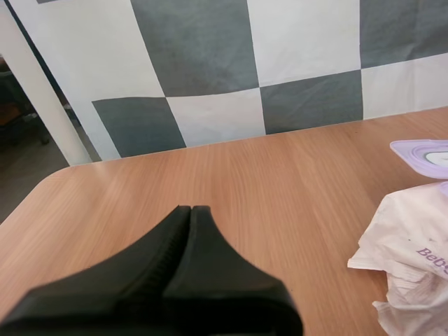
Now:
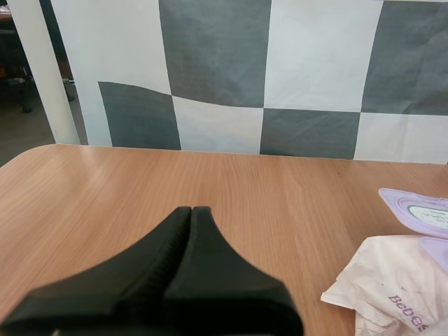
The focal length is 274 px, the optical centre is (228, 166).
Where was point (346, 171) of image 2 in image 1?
[357, 133]
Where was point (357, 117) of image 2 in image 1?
[358, 75]
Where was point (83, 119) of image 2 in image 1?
[89, 138]
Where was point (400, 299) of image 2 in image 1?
[429, 251]
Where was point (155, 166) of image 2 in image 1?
[165, 168]
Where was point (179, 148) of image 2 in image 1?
[185, 146]
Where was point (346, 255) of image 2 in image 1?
[370, 218]
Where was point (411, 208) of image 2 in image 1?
[428, 156]
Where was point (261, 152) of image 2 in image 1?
[267, 133]
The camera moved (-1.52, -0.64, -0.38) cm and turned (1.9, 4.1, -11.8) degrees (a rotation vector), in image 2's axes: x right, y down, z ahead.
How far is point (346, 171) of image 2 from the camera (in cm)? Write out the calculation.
Same point in image 1: (357, 133)
Lens distortion: small
Corrected for the turn = (357, 133) rotated by (-1.9, -4.1, 11.8) degrees = (337, 167)
Parallax in x = 337 - 346 = -9 px, too small to triangulate
Estimated depth ≈ 42.1 cm
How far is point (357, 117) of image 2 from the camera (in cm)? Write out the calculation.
Same point in image 1: (358, 75)
Lens distortion: small
Corrected for the turn = (358, 75) rotated by (-1.9, -4.1, 11.8) degrees = (348, 113)
Parallax in x = 348 - 357 = -9 px, too small to triangulate
Estimated depth ≈ 43.7 cm
